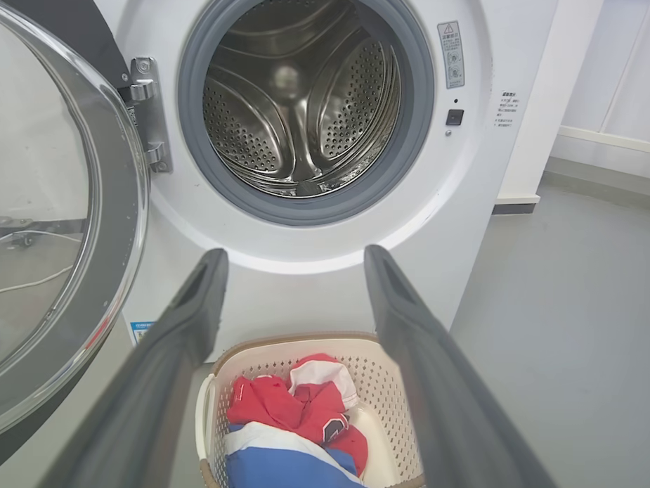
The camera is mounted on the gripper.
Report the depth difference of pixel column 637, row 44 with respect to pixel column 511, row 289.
42.8cm

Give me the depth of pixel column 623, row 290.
96.8cm

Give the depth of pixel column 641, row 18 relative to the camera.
133.2cm

